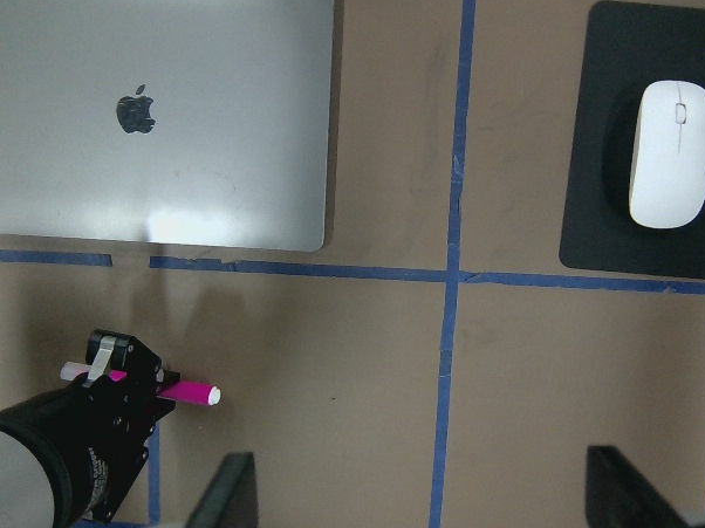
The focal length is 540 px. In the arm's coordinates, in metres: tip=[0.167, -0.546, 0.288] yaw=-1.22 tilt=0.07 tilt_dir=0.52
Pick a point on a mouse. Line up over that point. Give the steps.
Mouse: at (675, 130)
Where the gripper would land: (397, 319)
Error right in the image ≈ 0.208 m
Error up in the image ≈ 0.142 m
Image right, in the arm's axes = (cos(yaw), sin(yaw)) = (cos(-1.22), sin(-1.22)) = (0.344, -0.939)
Image up, in the arm's axes = (-sin(yaw), cos(yaw)) = (0.939, 0.344)
Move = error right × image right + error up × image up = 0.208 × (0.344, -0.939) + 0.142 × (0.939, 0.344) = (0.205, -0.146) m
Target = tip + move = (0.167, -0.546) + (0.205, -0.146) = (0.372, -0.692) m
Length of the move = √(0.205² + (-0.146)²) = 0.252 m
Already lined up (within 0.02 m)? 0.252 ≥ 0.02, so no
